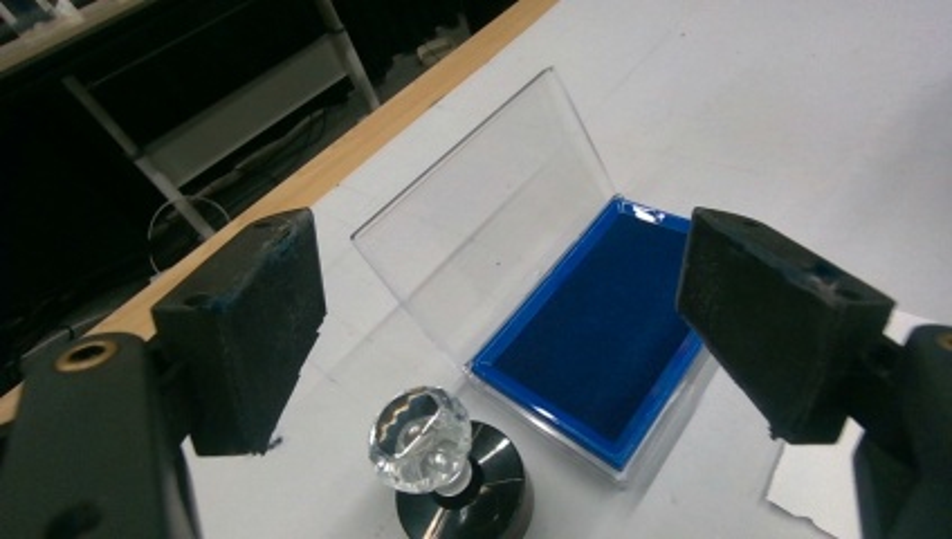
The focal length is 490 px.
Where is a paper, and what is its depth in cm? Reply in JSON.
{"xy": [811, 490], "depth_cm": 17.6}
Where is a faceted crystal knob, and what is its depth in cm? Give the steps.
Pixel: (420, 432)
Edges: (419, 387), (419, 492)
Size in the image = 492 - 387 = 105 px
Physical size ≈ 3.2 cm
Depth = focal length × physical size / size in the image = 490 × 3.2 / 105 = 14.9 cm
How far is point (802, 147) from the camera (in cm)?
29.0
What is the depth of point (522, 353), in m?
0.230
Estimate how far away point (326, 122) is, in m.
2.050
